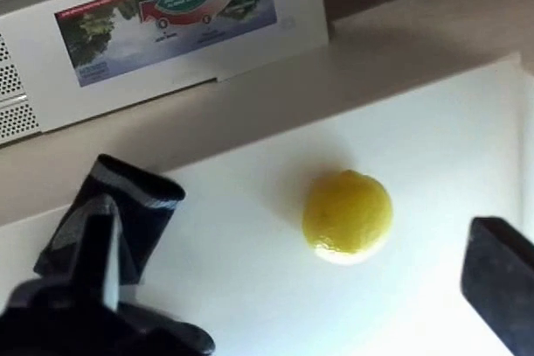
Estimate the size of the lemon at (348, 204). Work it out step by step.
Real size ≈ 7.2 cm
Edges: (340, 264), (354, 170)
Apparent size = √((354 − 340)² + (264 − 170)²) = 95 px
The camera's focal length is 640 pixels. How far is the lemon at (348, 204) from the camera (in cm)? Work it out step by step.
Distance = focal length × real size / apparent size = 640 × 7.2 / 95 = 48.5 cm
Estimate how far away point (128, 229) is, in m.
0.49
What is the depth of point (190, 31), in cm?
61.8
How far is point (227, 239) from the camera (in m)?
0.53
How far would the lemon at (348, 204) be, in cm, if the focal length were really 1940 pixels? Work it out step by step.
Distance = focal length × real size / apparent size = 1940 × 7.2 / 95 = 147.0 cm
